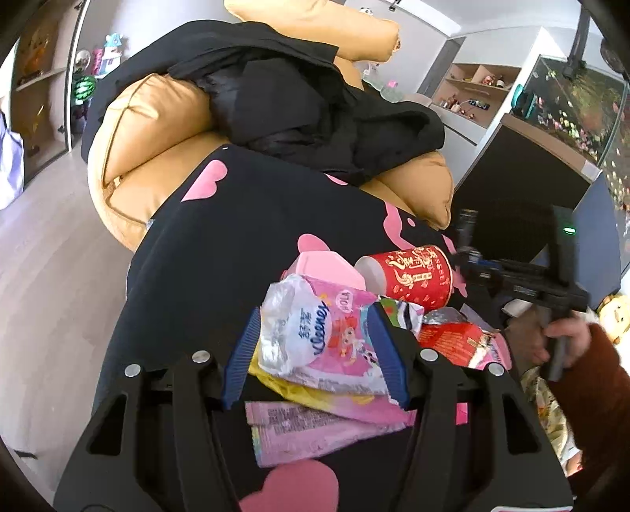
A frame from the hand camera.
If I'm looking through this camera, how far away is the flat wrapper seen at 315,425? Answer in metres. ~0.114 metres.
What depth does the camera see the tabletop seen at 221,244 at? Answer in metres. ~0.189 metres.
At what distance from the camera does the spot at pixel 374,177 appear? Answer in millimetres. ~523 millimetres.
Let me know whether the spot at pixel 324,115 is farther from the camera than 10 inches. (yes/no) Yes.
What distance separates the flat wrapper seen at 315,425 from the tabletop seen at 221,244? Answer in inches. ~6.0 inches.
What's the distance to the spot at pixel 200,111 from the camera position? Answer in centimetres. ~34.0 centimetres.
